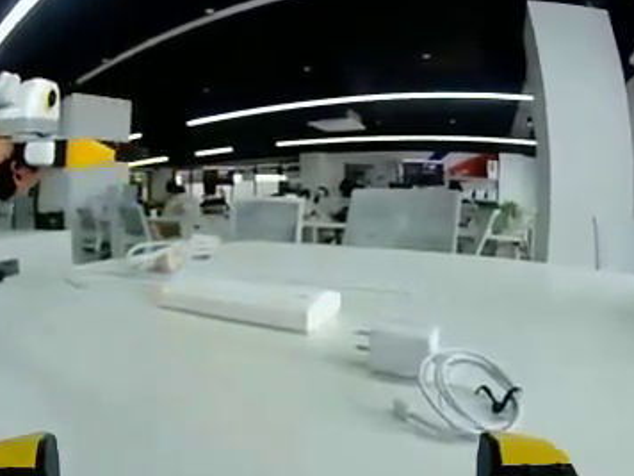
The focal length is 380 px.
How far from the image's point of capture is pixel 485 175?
14.851ft

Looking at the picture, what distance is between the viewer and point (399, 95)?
428.4 cm

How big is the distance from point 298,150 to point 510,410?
16.509 ft

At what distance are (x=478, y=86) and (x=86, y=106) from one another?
15.761 ft

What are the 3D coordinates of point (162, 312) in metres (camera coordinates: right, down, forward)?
(-0.185, 0.089, 0.421)

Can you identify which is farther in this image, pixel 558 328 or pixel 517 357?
pixel 558 328

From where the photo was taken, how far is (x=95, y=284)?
56.2 cm

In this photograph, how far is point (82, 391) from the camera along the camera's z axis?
0.205m

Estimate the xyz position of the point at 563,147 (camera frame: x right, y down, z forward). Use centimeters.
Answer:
(186.4, -72.0, 233.9)

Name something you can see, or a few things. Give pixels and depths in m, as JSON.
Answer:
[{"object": "power strip", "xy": [244, 302], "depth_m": 0.391}, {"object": "charger", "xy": [392, 346], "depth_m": 0.269}]

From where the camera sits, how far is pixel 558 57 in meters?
2.273

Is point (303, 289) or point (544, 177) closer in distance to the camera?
point (303, 289)

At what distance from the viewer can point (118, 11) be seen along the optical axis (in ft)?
8.789

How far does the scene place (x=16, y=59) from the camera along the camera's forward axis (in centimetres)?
292.1

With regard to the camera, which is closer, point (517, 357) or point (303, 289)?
point (517, 357)

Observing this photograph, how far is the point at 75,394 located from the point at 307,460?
16.1 cm

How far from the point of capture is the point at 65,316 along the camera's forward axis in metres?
0.370

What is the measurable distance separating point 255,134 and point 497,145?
129.26 inches
